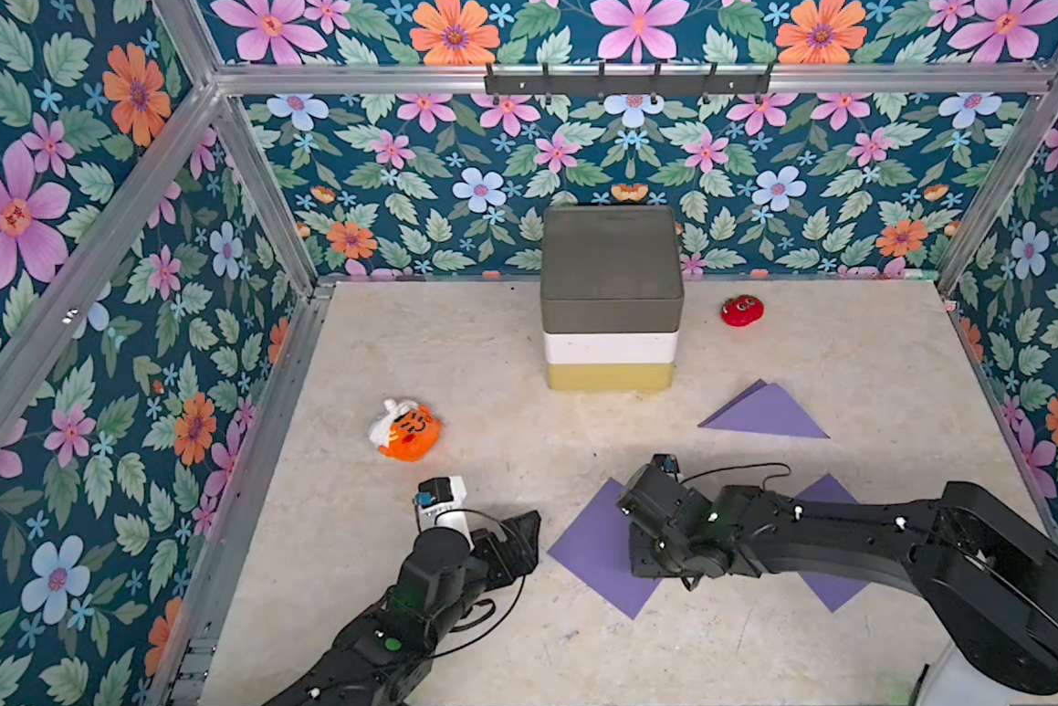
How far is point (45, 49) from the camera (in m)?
0.69
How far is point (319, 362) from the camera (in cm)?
112.2
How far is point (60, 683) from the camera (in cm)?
71.3
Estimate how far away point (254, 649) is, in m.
0.83
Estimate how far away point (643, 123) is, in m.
1.03
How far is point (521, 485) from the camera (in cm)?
97.2
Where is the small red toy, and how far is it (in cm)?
(740, 312), 113.9 cm
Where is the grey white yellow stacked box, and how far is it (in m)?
(613, 276), 1.189 m
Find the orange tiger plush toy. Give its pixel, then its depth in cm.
(405, 431), 96.4 cm
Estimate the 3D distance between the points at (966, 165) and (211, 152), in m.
1.17
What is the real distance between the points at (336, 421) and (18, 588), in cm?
43.0
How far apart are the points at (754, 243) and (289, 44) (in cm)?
80.1
